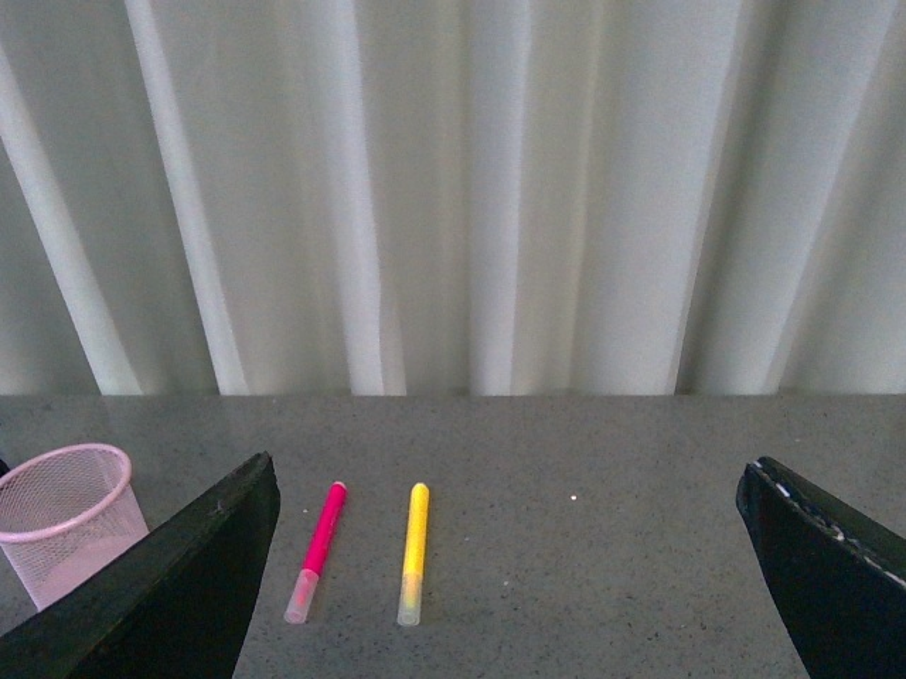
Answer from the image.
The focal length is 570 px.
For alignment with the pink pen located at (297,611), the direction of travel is left.
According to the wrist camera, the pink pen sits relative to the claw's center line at 12 inches down.
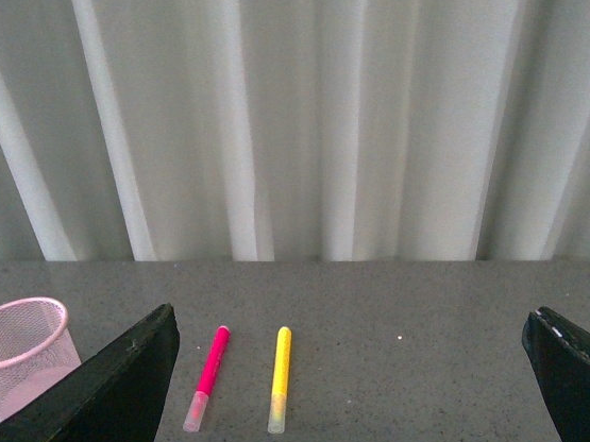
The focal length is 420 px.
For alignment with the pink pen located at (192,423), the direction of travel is left.
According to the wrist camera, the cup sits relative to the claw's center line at 8 inches down.
